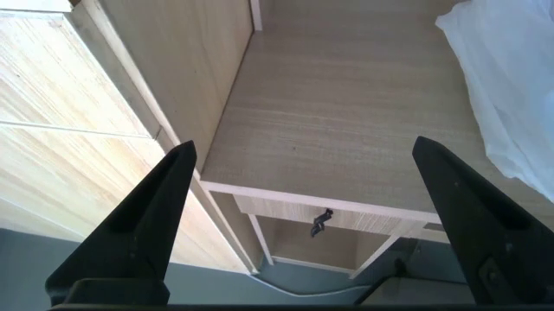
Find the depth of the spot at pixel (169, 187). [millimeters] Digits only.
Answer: 99
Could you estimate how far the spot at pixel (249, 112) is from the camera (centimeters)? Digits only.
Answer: 41
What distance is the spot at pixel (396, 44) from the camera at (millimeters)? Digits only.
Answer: 482
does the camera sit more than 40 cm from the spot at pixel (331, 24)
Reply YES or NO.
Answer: YES
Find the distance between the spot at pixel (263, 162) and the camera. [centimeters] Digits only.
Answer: 37
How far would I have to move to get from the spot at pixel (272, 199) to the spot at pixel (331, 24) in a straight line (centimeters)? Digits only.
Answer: 34
